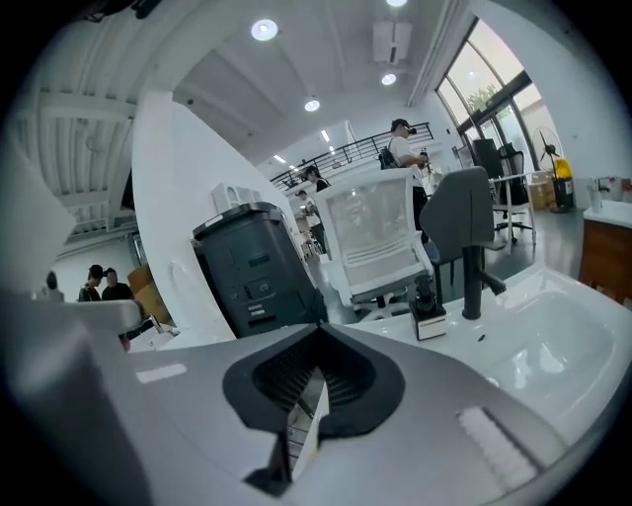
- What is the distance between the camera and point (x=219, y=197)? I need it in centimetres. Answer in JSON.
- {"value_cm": 196.2}
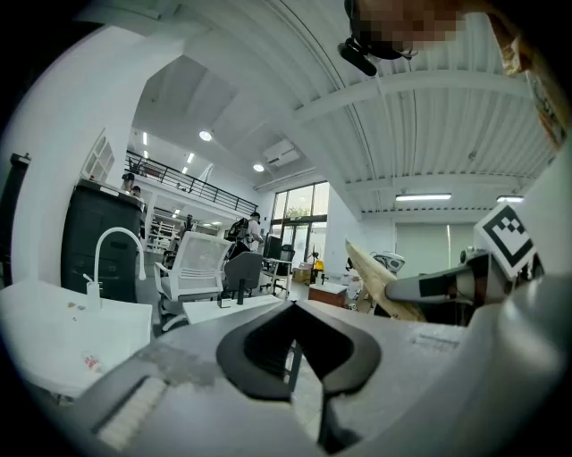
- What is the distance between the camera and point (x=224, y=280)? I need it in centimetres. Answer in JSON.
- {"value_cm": 124.2}
